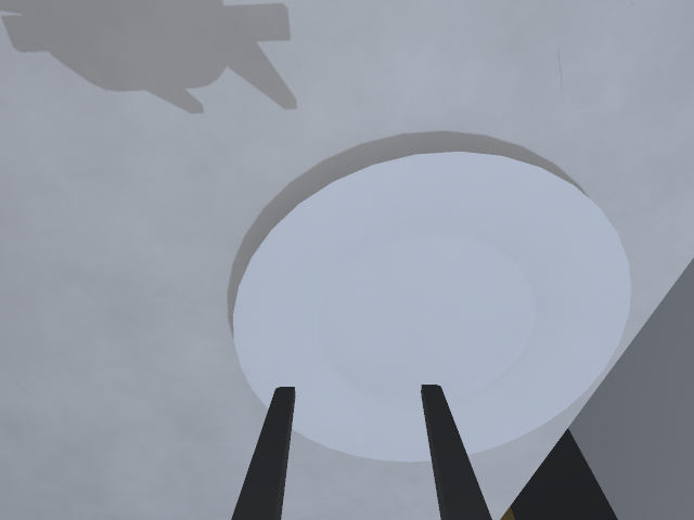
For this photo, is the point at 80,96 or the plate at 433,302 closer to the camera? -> The point at 80,96
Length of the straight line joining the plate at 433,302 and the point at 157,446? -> 10.8 inches
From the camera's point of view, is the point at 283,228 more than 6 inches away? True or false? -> True
